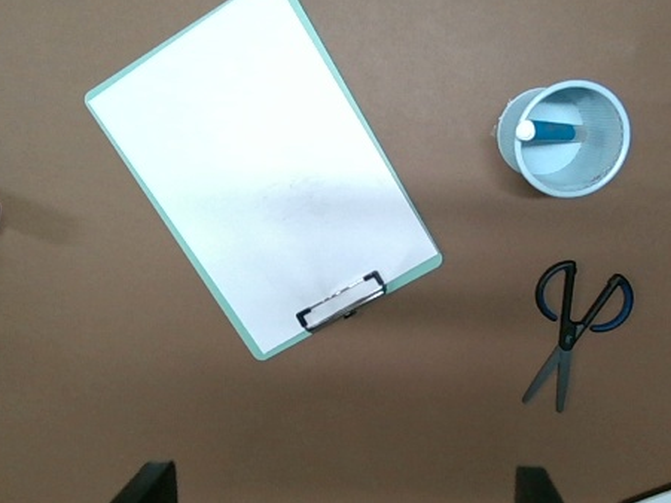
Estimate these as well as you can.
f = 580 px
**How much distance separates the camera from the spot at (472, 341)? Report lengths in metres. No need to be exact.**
Around 0.58 m.

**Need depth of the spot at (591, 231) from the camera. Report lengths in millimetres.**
540 mm from the camera.

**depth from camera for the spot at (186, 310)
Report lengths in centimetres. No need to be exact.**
It's 61 cm away.

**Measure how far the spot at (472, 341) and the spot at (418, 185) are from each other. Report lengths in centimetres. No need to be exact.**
That's roughly 17 cm.

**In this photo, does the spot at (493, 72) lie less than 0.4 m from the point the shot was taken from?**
no

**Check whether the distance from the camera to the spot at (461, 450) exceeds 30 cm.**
yes

